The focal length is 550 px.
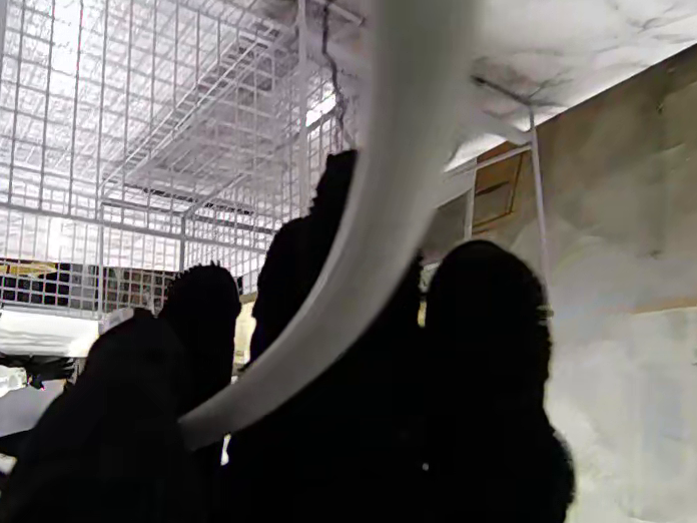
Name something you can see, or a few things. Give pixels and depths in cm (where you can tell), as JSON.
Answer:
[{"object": "drawer", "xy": [144, 135], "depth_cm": 49.6}, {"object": "cord", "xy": [364, 233]}]

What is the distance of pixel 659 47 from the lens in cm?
44.7

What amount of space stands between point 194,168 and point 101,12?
239mm

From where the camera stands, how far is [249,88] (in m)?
0.431

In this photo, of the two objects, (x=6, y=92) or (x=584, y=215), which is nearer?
(x=6, y=92)

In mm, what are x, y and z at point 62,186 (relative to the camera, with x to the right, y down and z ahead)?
(-328, -87, 593)

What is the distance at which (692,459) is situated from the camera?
55.3cm

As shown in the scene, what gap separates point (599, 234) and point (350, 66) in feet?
1.479

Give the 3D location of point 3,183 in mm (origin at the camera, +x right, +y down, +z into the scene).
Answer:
(-377, -87, 554)

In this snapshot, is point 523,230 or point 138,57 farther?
point 523,230

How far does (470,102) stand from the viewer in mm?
484

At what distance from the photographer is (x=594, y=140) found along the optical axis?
758 millimetres

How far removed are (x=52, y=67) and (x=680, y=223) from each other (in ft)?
2.018

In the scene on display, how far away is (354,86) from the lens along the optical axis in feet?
1.299

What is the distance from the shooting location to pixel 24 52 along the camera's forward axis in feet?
1.196

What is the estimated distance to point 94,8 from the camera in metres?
0.335

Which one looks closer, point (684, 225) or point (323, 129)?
point (323, 129)

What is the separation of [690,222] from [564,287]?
14.8cm
